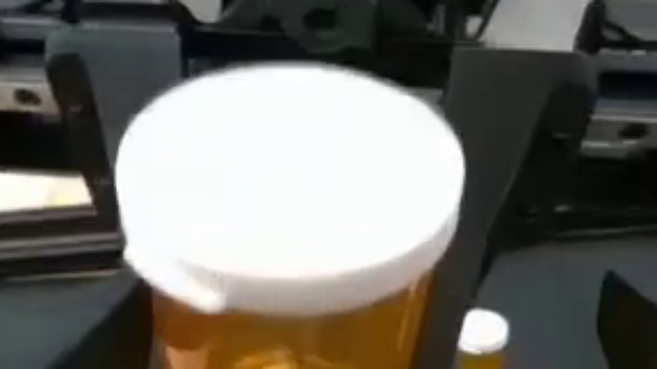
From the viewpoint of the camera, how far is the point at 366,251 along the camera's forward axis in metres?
0.082

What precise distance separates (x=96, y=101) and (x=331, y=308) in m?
0.084

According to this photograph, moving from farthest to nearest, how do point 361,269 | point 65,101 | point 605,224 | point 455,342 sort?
point 605,224
point 65,101
point 455,342
point 361,269

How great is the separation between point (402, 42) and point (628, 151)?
6.9 cm

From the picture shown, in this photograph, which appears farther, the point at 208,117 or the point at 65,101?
the point at 65,101

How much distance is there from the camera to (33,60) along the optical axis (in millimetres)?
173

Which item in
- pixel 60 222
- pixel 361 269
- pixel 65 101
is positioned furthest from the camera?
pixel 60 222

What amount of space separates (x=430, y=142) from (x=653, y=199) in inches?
4.42

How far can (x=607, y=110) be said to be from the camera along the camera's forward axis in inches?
6.62

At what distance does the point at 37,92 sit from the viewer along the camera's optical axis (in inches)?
6.80

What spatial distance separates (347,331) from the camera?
3.52 inches

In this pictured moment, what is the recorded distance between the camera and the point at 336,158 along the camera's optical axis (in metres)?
0.094

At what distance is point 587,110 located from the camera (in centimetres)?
14.8

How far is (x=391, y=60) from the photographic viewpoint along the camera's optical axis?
16.7 centimetres

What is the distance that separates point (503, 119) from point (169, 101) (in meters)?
0.067

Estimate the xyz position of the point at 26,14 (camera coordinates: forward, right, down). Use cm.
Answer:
(15.6, -6.5, -3.6)

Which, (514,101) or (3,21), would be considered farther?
(3,21)

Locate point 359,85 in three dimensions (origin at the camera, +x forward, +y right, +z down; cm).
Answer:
(11.1, 0.4, -1.5)

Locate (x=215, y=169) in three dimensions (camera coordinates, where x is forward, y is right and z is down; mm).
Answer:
(90, -14, -2)

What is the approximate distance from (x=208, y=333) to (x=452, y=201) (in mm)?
34

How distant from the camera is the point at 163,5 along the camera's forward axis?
0.161 metres

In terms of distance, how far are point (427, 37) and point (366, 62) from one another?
0.015 metres

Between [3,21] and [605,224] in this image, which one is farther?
[605,224]
